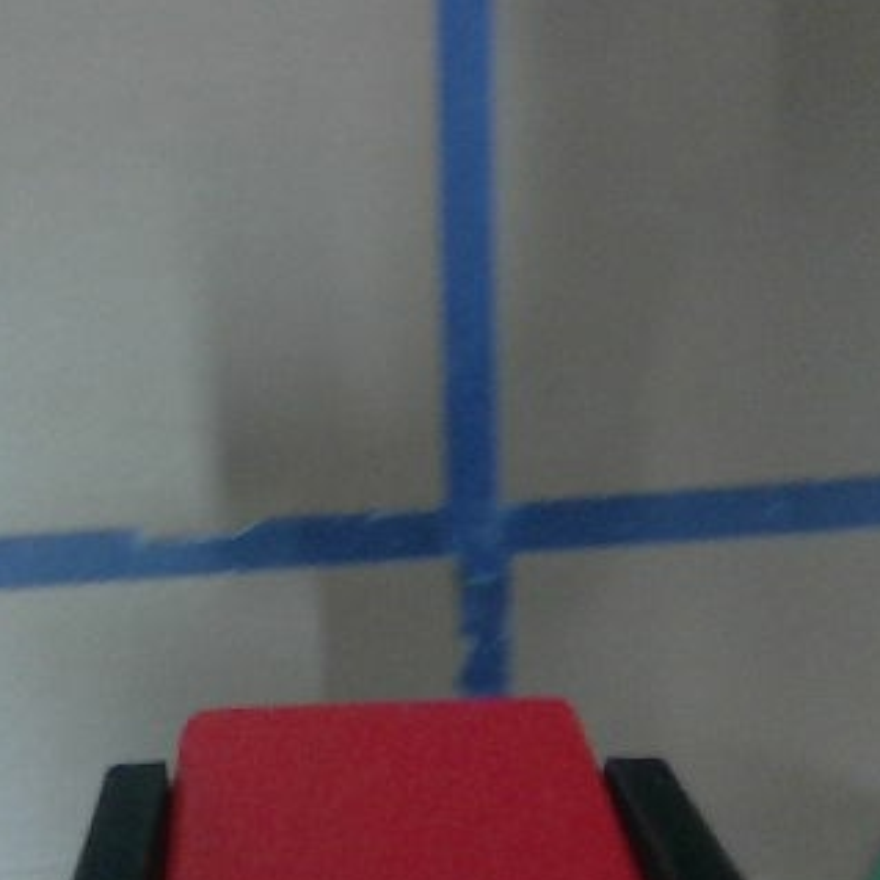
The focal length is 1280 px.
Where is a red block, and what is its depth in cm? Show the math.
Position in the image: (401, 864)
Edge pixels: (169, 864), (633, 864)
Apparent size = 633 - 169 = 464 px
Actual size ≈ 4.9 cm
Distance = focal length × actual size / apparent size = 1280 × 4.9 / 464 = 13.5 cm
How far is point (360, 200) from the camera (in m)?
0.242
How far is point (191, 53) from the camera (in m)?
0.239
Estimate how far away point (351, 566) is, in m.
0.251
